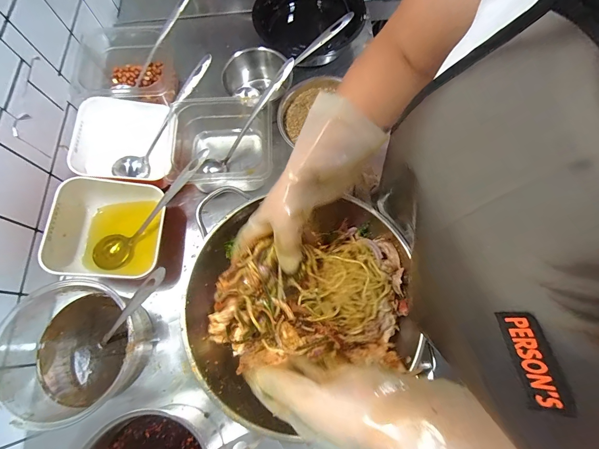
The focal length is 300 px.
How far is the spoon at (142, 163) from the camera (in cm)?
52.4
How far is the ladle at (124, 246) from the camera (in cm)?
47.7
